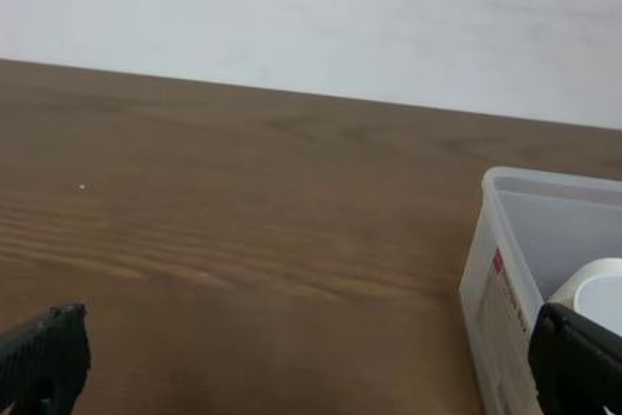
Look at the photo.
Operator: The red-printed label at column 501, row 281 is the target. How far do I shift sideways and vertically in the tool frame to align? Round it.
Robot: right: 10 centimeters and down: 9 centimeters
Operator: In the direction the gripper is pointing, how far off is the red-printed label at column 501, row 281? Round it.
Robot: roughly 12 centimeters
